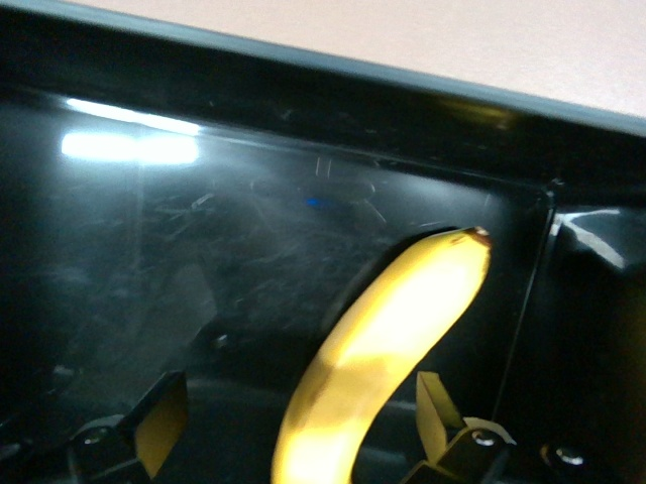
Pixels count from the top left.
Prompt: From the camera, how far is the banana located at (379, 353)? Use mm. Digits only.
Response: 164

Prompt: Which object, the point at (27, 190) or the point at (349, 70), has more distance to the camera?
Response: point at (27, 190)

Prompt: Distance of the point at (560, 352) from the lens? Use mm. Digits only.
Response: 181

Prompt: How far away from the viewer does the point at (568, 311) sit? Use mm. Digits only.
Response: 179

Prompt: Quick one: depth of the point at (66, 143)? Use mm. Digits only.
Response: 188

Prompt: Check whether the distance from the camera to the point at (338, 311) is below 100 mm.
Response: No

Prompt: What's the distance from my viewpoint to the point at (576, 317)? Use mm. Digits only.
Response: 174

